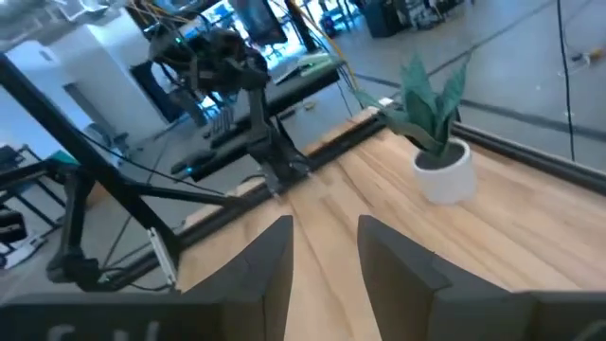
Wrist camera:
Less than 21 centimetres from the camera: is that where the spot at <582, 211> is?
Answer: No.
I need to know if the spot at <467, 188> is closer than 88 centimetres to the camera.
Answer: Yes.
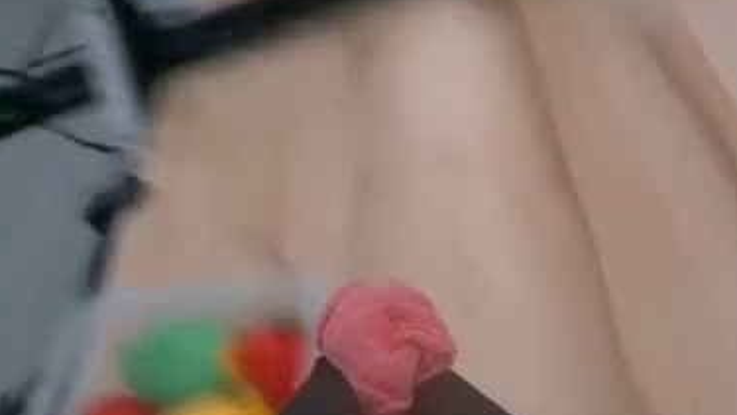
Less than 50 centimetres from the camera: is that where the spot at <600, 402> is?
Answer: Yes.
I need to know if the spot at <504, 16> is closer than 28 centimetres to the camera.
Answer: No.
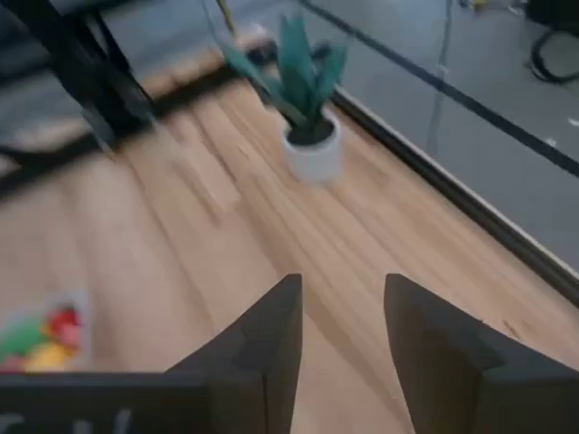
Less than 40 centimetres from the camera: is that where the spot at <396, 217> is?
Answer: No.
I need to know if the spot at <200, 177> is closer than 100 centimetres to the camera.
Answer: Yes.
